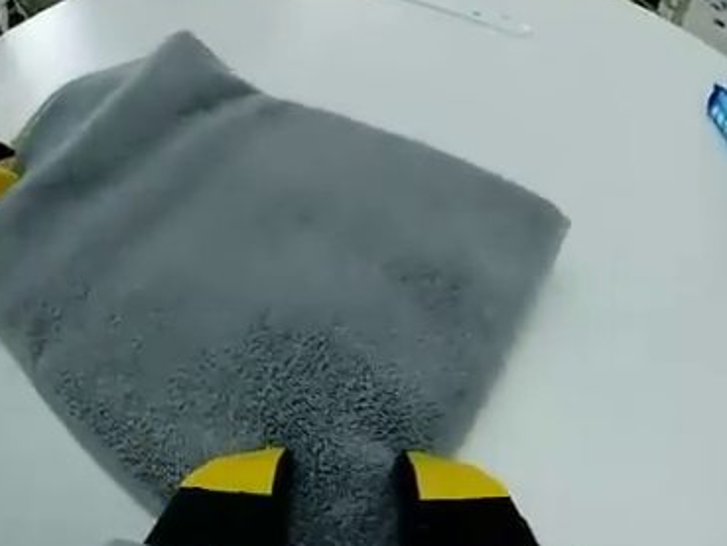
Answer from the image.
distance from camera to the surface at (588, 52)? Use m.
0.346
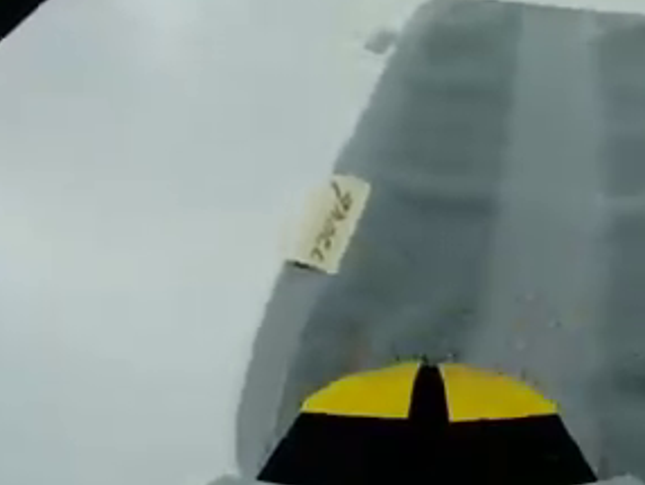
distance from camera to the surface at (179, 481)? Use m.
0.125
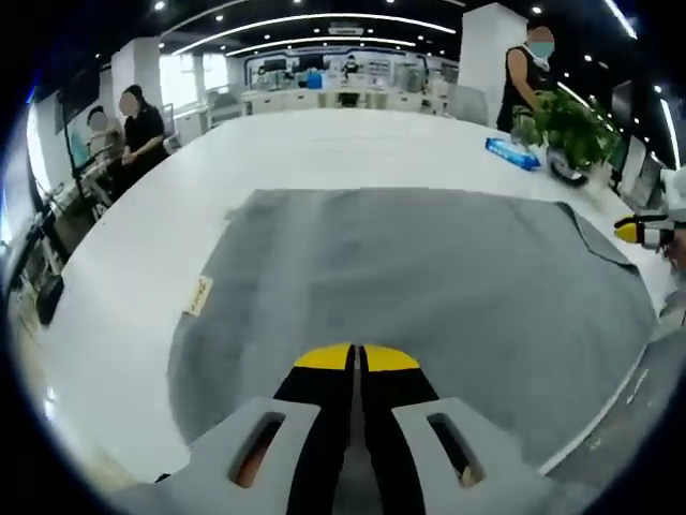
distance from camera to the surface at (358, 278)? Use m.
0.184
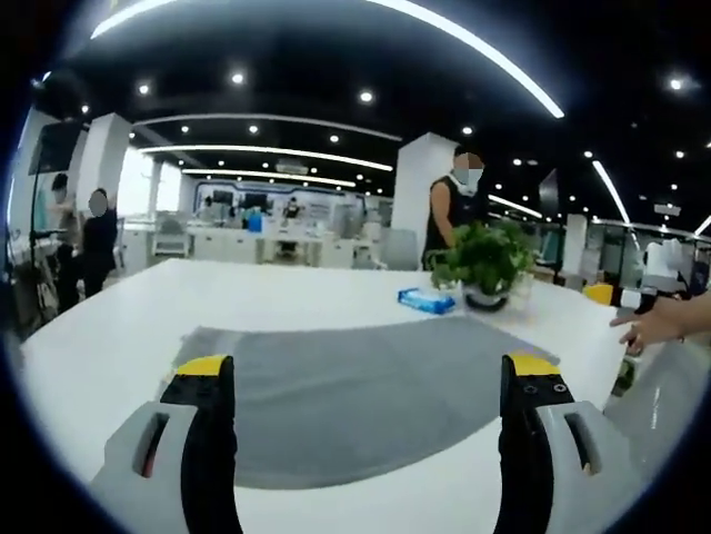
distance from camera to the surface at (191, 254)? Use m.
2.196
